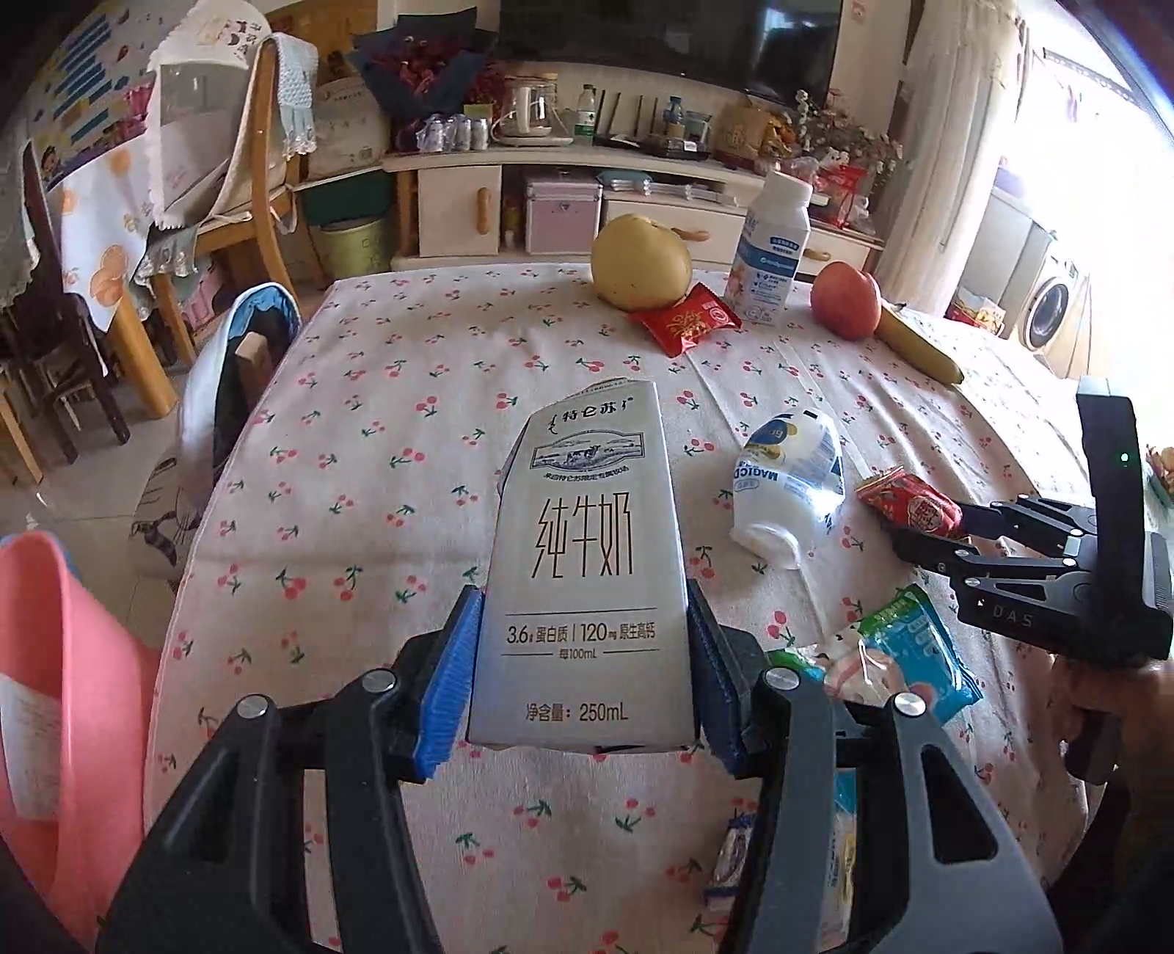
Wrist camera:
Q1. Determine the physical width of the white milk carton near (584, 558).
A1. Just about 5.1 cm.

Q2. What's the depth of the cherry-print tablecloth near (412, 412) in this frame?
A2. Estimated at 24.2 cm.

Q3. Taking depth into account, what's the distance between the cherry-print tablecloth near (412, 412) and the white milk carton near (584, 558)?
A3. Somewhere around 17.0 cm.

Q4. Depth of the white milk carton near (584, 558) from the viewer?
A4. Roughly 11.5 cm.

